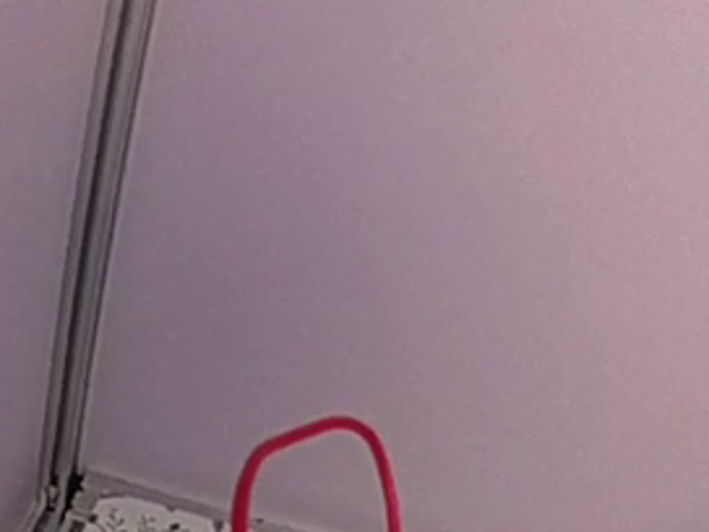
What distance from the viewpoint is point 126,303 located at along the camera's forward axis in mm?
746

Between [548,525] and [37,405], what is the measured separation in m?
0.489

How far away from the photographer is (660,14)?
0.637 metres

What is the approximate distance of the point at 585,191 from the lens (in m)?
0.694

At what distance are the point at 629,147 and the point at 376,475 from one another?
37.0 cm

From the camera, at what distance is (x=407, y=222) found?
0.711m

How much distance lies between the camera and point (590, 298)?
72.7 cm

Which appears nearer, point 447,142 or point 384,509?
point 447,142

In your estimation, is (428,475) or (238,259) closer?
(238,259)

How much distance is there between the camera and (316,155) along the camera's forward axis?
69.1 centimetres

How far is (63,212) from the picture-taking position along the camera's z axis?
662 millimetres

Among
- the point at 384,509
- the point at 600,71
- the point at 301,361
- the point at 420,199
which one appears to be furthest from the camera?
the point at 384,509

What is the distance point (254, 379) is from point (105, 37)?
0.319 m

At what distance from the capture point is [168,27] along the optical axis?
25.77 inches

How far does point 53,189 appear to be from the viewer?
0.617 m

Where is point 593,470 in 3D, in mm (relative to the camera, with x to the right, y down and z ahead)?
(224, 184, 791)

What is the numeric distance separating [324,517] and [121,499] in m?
0.195

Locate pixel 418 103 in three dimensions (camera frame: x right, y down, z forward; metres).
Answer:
(0.050, -0.124, 0.673)

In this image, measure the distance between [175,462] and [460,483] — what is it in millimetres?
267

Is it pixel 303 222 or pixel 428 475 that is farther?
pixel 428 475

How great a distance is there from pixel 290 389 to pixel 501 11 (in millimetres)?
366

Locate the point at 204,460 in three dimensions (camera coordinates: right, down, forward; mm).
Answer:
(-139, 180, 804)

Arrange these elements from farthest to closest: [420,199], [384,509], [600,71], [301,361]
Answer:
[384,509]
[301,361]
[420,199]
[600,71]
